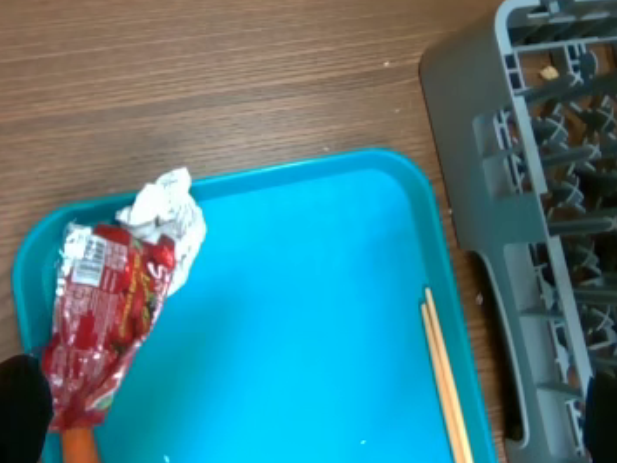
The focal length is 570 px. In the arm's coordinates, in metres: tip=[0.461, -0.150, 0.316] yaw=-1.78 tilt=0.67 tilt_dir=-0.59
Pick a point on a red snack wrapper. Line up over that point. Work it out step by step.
Red snack wrapper: at (117, 270)
Where the gripper would land: (186, 304)
Error right in the picture ≈ -0.047 m
Error up in the picture ≈ 0.023 m
Picture right, in the arm's axes = (cos(yaw), sin(yaw)) = (cos(-1.78), sin(-1.78)) = (-0.208, -0.978)
Picture up, in the arm's axes = (-sin(yaw), cos(yaw)) = (0.978, -0.208)
Move = error right * picture right + error up * picture up = -0.047 * (-0.208, -0.978) + 0.023 * (0.978, -0.208) = (0.032, 0.041) m
New position = tip + move = (0.461, -0.150) + (0.032, 0.041) = (0.493, -0.109) m
Distance to move = sqrt(0.032^2 + 0.041^2) = 0.052 m
Lined up to begin with (within 0.02 m)? 0.052 >= 0.02, so no
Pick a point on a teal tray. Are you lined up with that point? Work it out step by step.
Teal tray: at (276, 404)
Where the gripper would land: (186, 304)
Error right in the picture ≈ 0.066 m
Error up in the picture ≈ -0.070 m
Picture right, in the arm's axes = (cos(yaw), sin(yaw)) = (cos(-1.78), sin(-1.78)) = (-0.208, -0.978)
Picture up, in the arm's axes = (-sin(yaw), cos(yaw)) = (0.978, -0.208)
Move = error right * picture right + error up * picture up = 0.066 * (-0.208, -0.978) + (-0.070) * (0.978, -0.208) = (-0.082, -0.050) m
New position = tip + move = (0.461, -0.150) + (-0.082, -0.050) = (0.379, -0.200) m
Distance to move = sqrt((-0.082)^2 + (-0.050)^2) = 0.096 m
Lined up (within 0.02 m)? 0.096 >= 0.02, so no
